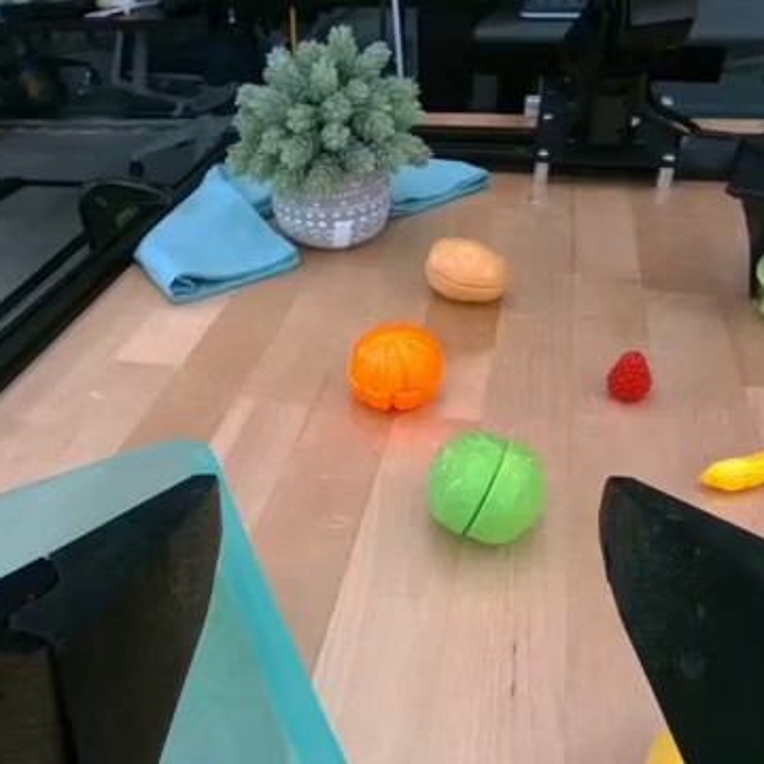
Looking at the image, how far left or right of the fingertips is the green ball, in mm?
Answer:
It comes to 46 millimetres to the right.
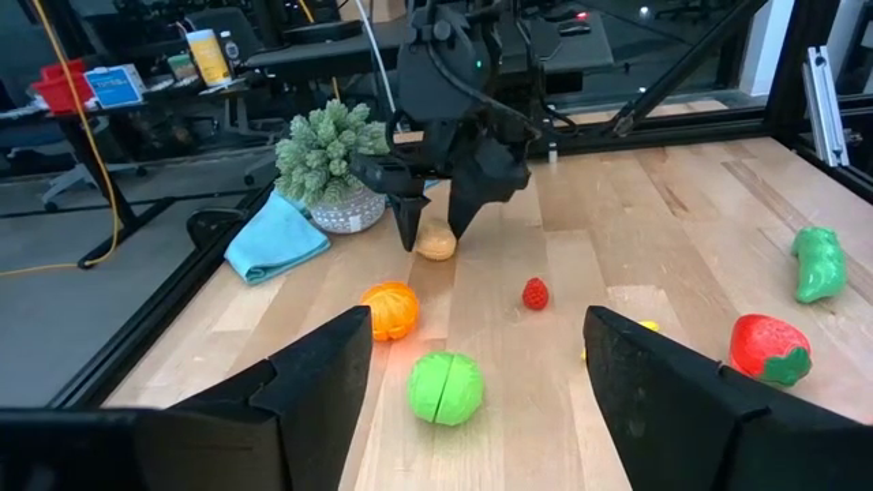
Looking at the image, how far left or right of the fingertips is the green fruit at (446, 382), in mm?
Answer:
It comes to 7 millimetres to the left.
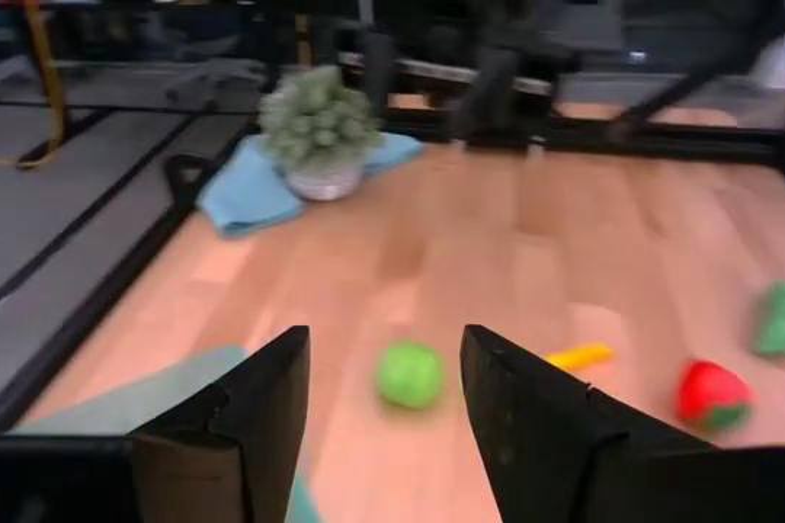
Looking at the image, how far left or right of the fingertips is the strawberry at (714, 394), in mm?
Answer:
It comes to 239 millimetres to the right.
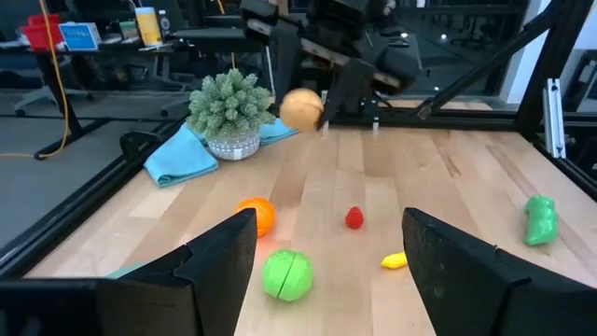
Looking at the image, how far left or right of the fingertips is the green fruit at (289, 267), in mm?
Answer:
It comes to 22 millimetres to the left.
